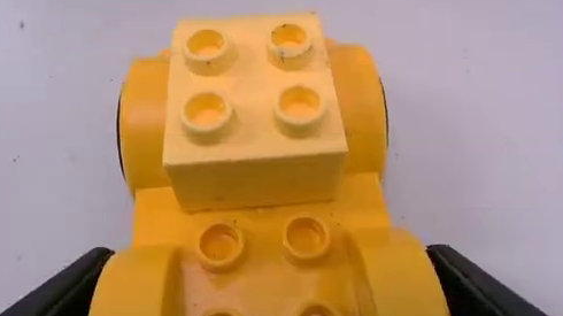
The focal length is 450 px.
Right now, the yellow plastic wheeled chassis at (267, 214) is 1.8 cm from the gripper tips.
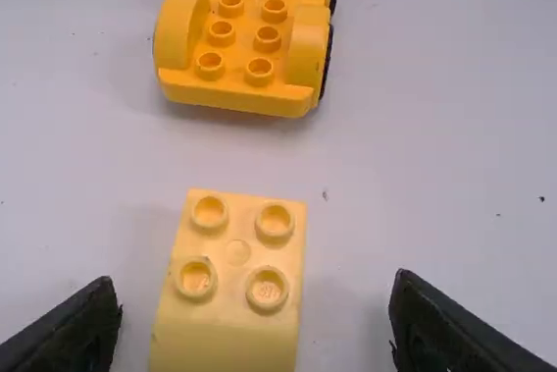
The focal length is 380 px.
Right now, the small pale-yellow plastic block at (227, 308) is 1.6 cm from the gripper tips.
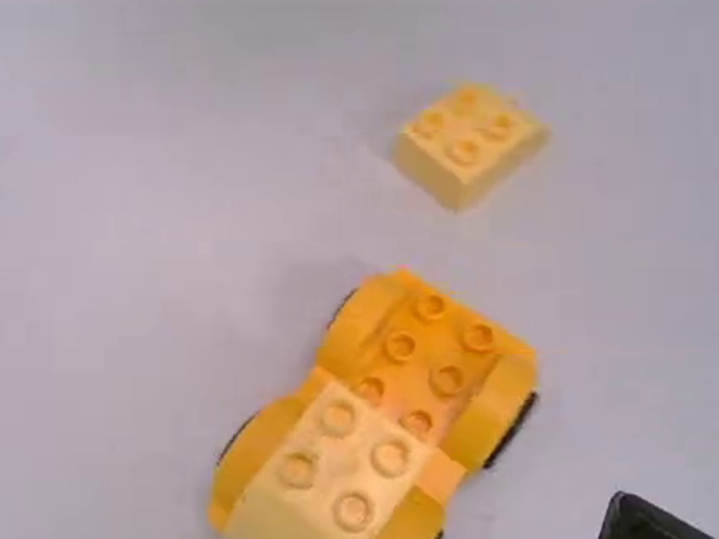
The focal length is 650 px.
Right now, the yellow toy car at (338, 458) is 6.6 cm from the gripper tips.
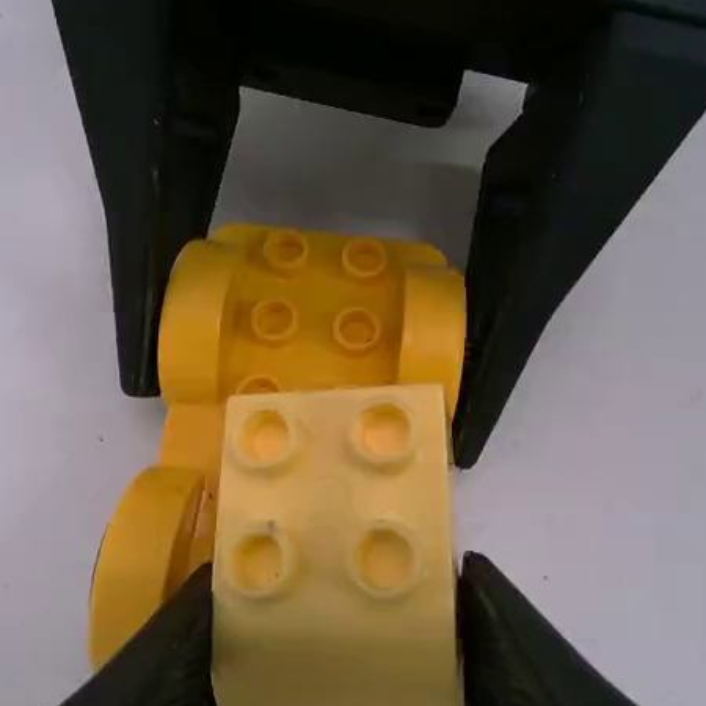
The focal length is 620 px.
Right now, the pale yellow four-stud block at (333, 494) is 2.2 cm from the gripper tips.
